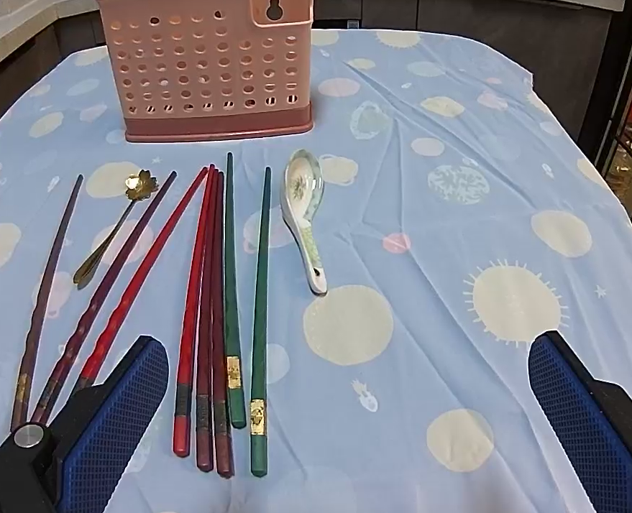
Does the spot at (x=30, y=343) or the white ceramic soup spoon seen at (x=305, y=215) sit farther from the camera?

The white ceramic soup spoon seen at (x=305, y=215).

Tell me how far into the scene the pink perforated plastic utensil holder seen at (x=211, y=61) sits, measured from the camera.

339 millimetres.

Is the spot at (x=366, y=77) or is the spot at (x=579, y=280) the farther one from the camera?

The spot at (x=366, y=77).

